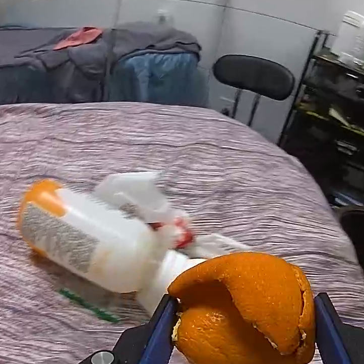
<question>The point at (x=176, y=136) and the thin green strip at (x=88, y=305): which is further from the camera? Answer in JSON.</question>
<answer>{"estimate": "point at (x=176, y=136)"}</answer>
<question>How far into the scene is the white plastic bottle at (x=85, y=236), counting from the camera? Measure in mm. A rough figure will do. Answer in JSON.</question>
<answer>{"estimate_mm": 222}</answer>
<question>More than 200 mm between the camera and the point at (x=156, y=349)? Answer in JSON.</question>
<answer>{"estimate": false}</answer>
<question>What is the distance between the camera and the point at (x=22, y=251)? Measure in mm. A rough figure will do. Answer in JSON.</question>
<answer>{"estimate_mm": 252}</answer>
<question>The point at (x=53, y=252) vs the point at (x=189, y=190), which is nearer the lens? Answer in JSON.</question>
<answer>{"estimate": "point at (x=53, y=252)"}</answer>
